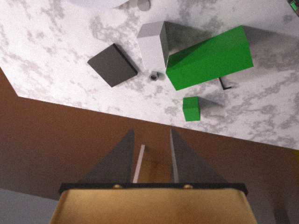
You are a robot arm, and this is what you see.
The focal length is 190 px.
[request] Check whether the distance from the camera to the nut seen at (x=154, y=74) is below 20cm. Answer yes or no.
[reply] no
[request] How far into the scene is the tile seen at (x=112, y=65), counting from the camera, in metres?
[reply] 0.406
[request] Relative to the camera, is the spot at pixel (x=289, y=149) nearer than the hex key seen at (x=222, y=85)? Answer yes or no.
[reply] no
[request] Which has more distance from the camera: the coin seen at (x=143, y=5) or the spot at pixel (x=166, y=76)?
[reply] spot at pixel (x=166, y=76)
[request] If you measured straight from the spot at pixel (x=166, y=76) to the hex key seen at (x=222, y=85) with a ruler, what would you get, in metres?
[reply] 0.121
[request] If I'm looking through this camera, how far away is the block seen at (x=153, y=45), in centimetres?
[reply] 30.6
